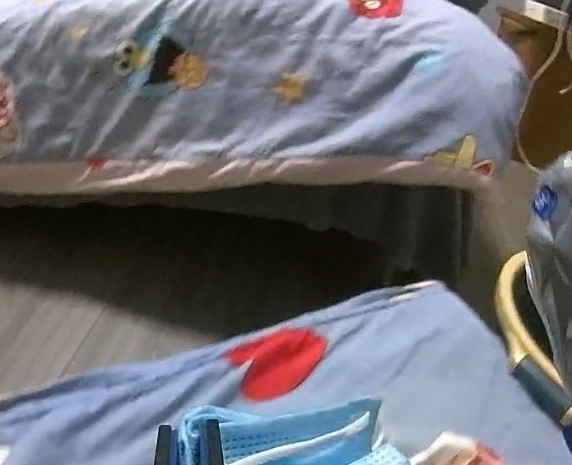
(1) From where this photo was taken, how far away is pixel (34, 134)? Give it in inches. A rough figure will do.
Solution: 28 inches.
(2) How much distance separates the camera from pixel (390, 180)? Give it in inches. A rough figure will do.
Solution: Estimated at 22 inches.
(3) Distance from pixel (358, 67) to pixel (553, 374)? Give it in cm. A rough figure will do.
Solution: Around 41 centimeters, point to point.
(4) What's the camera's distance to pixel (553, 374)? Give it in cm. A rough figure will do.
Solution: Roughly 37 centimeters from the viewpoint.
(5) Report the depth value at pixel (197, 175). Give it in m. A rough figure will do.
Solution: I'd estimate 0.65 meters.
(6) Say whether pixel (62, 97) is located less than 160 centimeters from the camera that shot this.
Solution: yes
